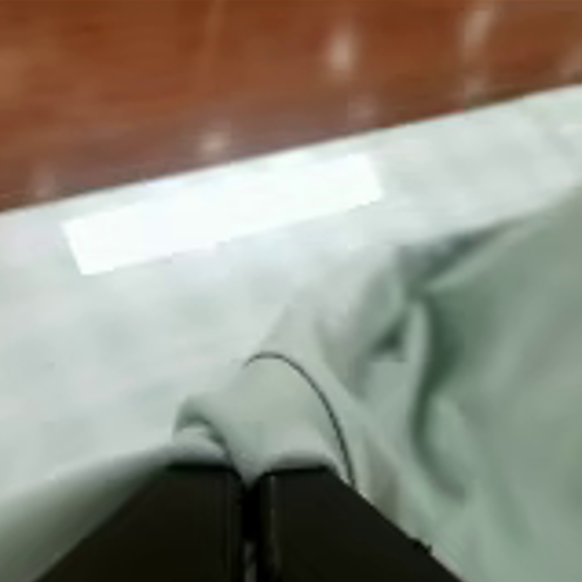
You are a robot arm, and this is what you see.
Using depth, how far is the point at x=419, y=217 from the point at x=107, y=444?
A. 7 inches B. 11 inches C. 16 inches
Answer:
C
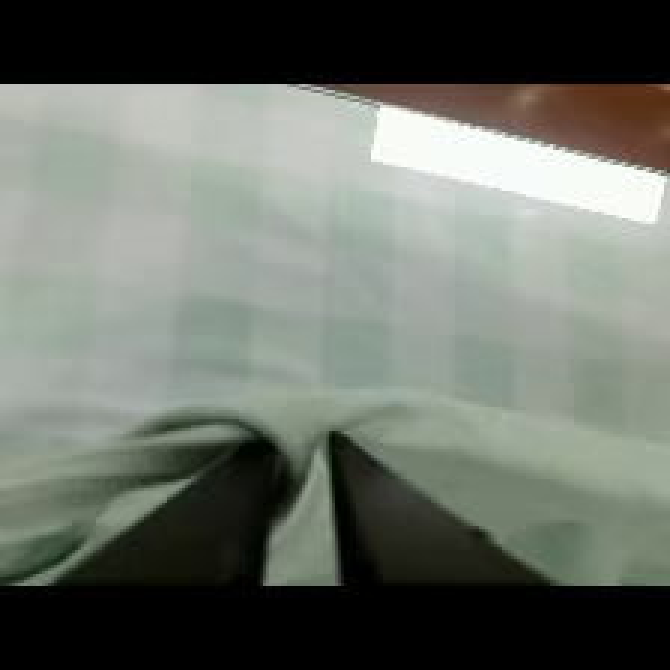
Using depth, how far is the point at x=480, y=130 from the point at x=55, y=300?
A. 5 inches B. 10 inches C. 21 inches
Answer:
B
